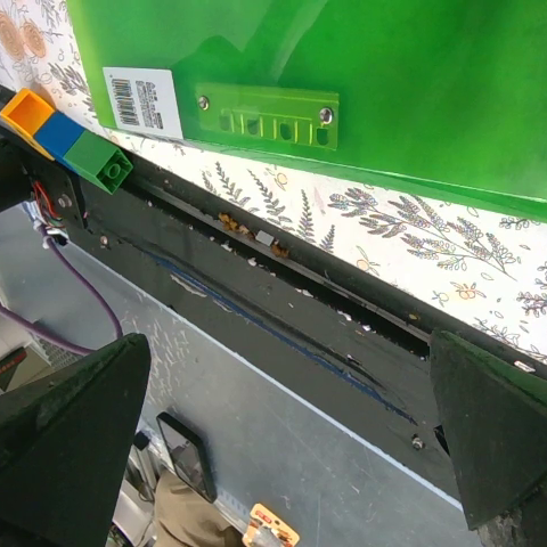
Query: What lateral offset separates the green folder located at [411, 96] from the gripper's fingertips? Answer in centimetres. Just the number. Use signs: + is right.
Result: +6
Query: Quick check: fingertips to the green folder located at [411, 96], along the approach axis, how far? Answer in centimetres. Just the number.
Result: 13
